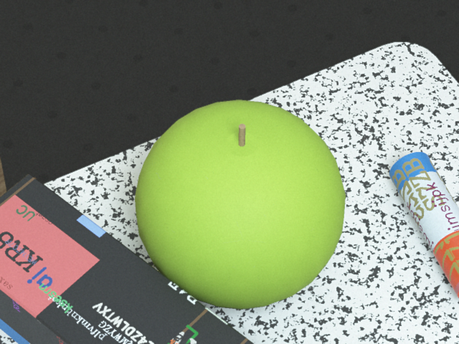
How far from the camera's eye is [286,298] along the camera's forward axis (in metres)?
0.579

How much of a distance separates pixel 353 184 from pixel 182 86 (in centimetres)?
94.2

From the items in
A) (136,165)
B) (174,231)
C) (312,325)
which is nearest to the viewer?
(174,231)

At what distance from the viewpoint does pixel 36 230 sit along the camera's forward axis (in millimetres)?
554

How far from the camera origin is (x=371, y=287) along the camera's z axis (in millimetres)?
583

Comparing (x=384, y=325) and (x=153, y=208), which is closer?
(x=153, y=208)

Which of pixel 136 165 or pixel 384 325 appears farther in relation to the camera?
pixel 136 165

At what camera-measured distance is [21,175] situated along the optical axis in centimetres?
147.0

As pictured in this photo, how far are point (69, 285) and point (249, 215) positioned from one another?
0.074 metres

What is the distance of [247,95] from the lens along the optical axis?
5.047 ft

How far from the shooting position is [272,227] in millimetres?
523

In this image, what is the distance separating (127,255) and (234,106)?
0.069 metres

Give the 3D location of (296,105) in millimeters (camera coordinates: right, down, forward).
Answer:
(30, -29, 641)

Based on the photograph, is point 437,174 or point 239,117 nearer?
point 239,117

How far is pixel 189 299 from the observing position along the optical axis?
1.759ft

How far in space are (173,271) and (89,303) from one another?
3.3cm

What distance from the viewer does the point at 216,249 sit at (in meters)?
0.525

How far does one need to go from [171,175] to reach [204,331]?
0.058 metres

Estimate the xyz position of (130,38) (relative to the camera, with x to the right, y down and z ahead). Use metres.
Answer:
(-0.108, -0.147, 1.587)

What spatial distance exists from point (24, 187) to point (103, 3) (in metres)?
1.071

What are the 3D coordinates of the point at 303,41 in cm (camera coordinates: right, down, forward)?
(8.1, -14.3, 158.7)

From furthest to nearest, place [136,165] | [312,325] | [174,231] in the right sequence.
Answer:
[136,165], [312,325], [174,231]

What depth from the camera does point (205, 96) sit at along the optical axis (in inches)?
60.52
